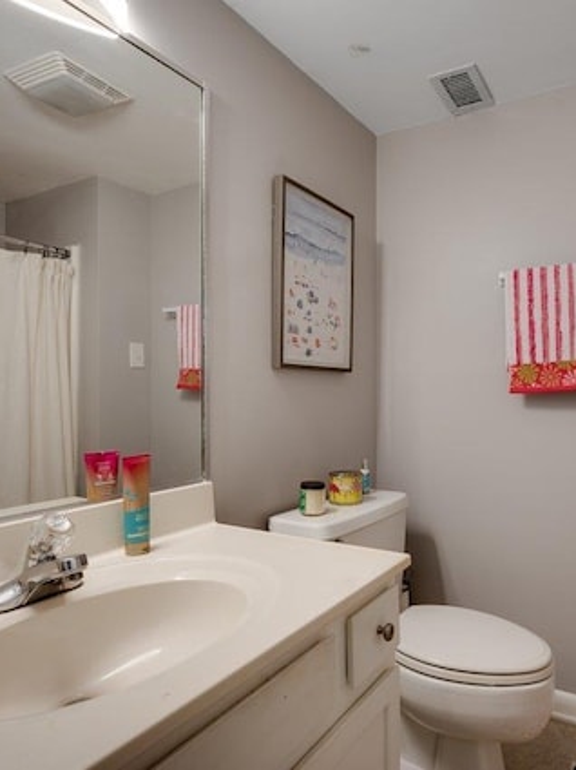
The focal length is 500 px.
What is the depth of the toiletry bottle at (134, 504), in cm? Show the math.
Opposite edges: (135, 454), (136, 555)
Physical size ~ 20.2 cm
Size in pixels = sqrt((136 - 135)**2 + (555 - 454)**2) = 101 px
Distance = focal length * physical size / size in pixels = 500 * 20.2 / 101 = 100.0 cm
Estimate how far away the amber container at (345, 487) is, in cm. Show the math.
Opposite edges: (327, 487), (363, 487)
Physical size ~ 11.3 cm
Size in pixels = 363 - 327 = 36 px
Distance = focal length * physical size / size in pixels = 500 * 11.3 / 36 = 156.9 cm
